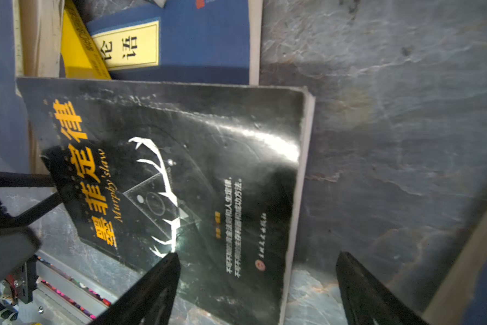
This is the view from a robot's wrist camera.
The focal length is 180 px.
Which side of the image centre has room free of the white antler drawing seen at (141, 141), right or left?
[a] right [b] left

a

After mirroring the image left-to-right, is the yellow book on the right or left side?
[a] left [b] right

b

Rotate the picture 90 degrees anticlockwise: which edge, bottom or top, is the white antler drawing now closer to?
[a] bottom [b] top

a

